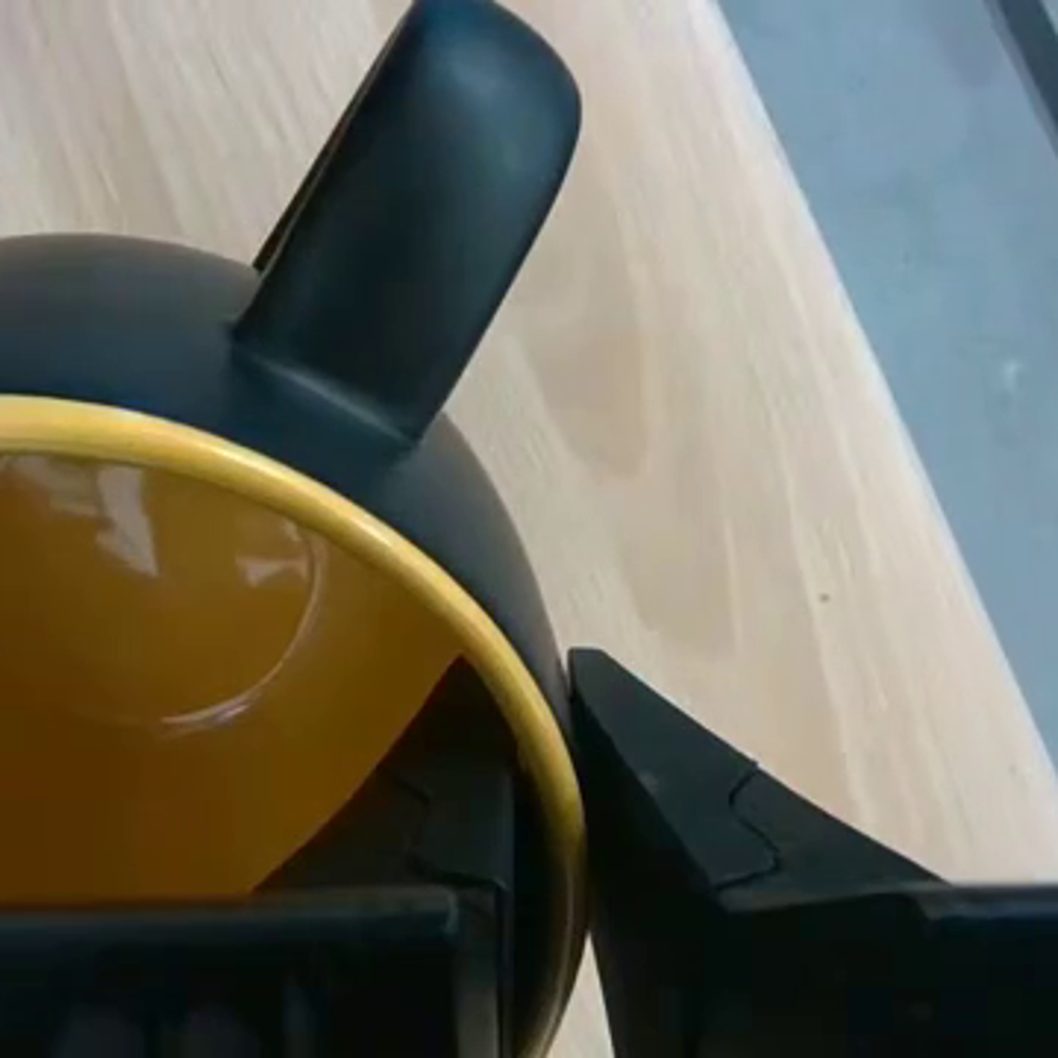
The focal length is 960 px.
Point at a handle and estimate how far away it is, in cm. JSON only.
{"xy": [389, 263], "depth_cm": 8.7}
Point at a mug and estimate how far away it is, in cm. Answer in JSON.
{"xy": [22, 577], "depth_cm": 14.6}
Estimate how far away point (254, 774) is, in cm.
15.0
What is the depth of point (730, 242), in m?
0.228
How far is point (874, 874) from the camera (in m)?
0.062
